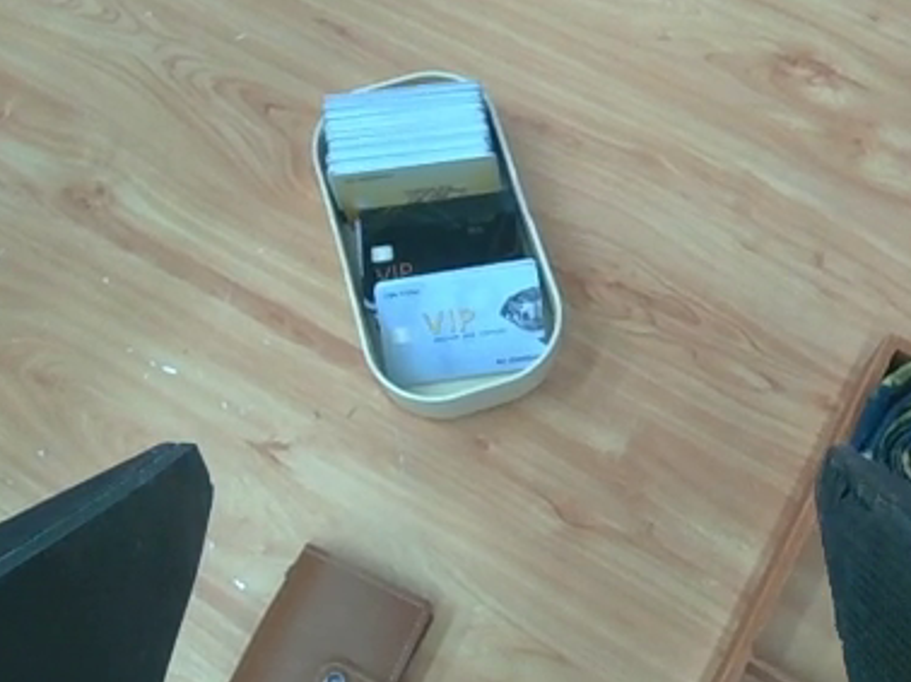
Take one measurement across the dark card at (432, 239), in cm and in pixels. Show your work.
Real span ≈ 8.7 cm
Opposite edges: (362, 259), (517, 215)
Span in pixels = √((517 - 362)² + (259 - 215)²) = 161 px
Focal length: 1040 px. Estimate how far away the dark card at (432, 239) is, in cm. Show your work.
Depth = focal length × real span / span in pixels = 1040 × 8.7 / 161 = 56.2 cm
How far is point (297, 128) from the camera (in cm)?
62.1
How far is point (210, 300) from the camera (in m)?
0.581
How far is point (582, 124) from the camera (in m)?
0.614
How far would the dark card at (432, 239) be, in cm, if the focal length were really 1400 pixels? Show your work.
Depth = focal length × real span / span in pixels = 1400 × 8.7 / 161 = 75.7 cm
